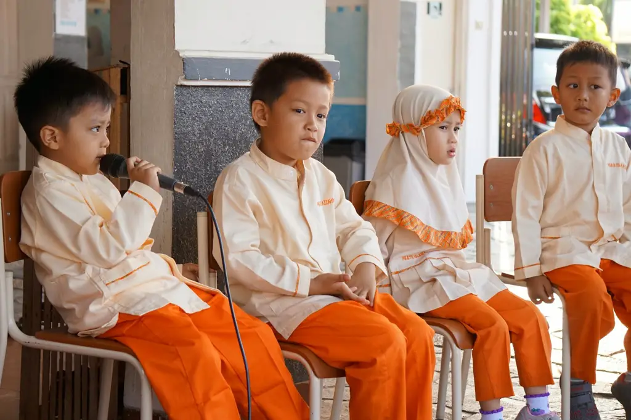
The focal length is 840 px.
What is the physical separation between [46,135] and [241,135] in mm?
758

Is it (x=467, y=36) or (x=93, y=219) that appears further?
(x=467, y=36)

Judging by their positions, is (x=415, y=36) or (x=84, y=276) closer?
(x=84, y=276)

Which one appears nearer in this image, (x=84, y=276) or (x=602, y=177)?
(x=84, y=276)

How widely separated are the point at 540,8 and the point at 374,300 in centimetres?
1127

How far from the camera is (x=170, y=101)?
2357 mm

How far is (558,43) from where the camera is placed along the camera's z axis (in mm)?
8367

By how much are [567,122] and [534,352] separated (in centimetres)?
81

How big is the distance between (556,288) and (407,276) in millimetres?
486

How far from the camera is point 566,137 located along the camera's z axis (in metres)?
2.59

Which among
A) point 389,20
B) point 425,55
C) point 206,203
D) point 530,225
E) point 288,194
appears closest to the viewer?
point 206,203

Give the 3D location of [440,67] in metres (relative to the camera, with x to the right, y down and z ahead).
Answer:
(1.08, -1.23, 7.29)

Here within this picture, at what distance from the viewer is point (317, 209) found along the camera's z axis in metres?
2.11

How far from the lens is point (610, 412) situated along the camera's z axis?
257 centimetres

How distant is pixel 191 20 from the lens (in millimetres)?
2365

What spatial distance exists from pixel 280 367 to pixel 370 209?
638 millimetres

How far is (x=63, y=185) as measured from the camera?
71.4 inches

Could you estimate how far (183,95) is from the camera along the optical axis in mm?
2371

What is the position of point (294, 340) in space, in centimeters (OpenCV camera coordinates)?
(-5, 29, 191)

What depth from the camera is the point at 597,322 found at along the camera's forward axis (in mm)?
2367

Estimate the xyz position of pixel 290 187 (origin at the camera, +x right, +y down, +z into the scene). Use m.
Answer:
(-0.06, -0.06, 2.08)

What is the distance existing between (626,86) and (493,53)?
142 centimetres

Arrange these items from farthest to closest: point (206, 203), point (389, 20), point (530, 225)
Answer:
point (389, 20)
point (530, 225)
point (206, 203)
